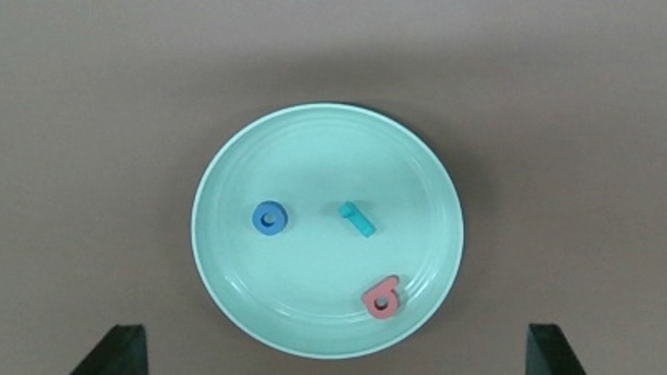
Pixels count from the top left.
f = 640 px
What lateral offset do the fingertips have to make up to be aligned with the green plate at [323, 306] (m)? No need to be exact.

Maybe 0.03 m to the left.

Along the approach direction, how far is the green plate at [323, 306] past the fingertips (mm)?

That'd be 323 mm.

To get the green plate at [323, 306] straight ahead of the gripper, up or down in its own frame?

The gripper should go down.

